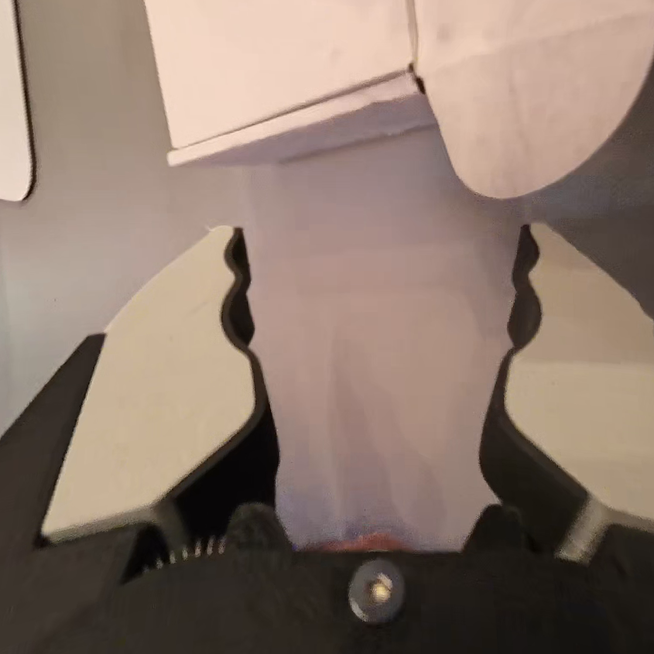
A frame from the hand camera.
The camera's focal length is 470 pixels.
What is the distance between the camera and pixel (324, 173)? 197 mm
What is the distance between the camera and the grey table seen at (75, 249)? 335 mm
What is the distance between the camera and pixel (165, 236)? 274 mm
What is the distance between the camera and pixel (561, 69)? 86 mm
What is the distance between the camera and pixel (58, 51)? 290 mm
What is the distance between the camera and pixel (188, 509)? 69 mm
